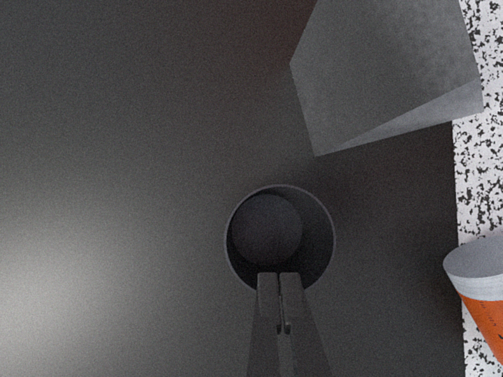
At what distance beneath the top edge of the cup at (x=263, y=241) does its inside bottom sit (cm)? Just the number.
4.9
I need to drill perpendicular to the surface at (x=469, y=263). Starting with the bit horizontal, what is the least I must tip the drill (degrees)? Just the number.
0
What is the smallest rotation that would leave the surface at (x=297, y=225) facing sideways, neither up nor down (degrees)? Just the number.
90
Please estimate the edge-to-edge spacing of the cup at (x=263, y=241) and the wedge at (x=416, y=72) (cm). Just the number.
3.2
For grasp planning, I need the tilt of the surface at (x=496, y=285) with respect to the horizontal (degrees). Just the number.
40
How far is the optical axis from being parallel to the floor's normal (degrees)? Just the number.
5
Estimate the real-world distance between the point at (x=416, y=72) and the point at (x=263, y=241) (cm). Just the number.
12.9
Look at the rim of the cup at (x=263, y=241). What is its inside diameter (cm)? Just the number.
5.3
